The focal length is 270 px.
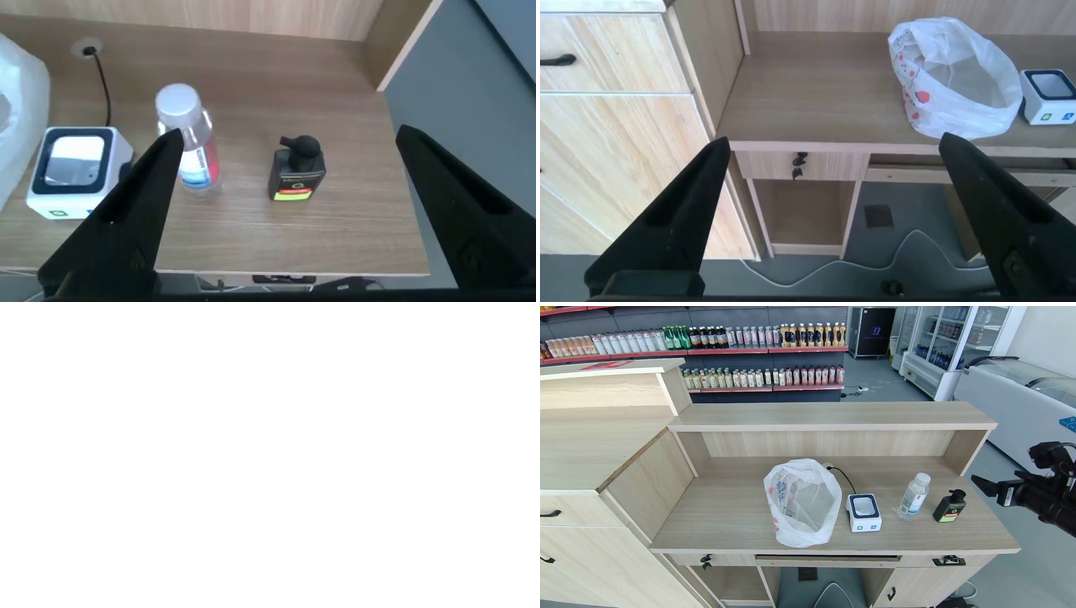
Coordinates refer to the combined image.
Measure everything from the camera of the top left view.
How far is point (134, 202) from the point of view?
79 mm

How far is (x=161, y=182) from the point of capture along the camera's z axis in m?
0.094

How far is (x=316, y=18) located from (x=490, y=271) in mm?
561

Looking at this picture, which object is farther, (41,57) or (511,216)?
(41,57)

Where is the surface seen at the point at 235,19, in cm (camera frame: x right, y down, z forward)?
(-6.4, -26.3, 54.8)

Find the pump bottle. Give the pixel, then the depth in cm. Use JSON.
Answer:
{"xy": [295, 171], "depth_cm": 33.3}

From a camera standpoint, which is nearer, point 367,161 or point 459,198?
point 459,198

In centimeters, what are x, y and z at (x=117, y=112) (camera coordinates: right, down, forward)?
(-25.6, -6.3, 46.4)

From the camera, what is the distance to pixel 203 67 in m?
0.529

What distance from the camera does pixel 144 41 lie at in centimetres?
54.7

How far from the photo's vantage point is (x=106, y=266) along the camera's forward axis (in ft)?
0.203

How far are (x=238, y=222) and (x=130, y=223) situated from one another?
0.335 meters

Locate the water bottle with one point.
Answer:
(191, 138)

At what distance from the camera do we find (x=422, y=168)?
3.88 inches

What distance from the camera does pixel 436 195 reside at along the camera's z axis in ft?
0.297

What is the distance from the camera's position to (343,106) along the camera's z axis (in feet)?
1.713

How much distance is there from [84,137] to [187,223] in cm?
18.3
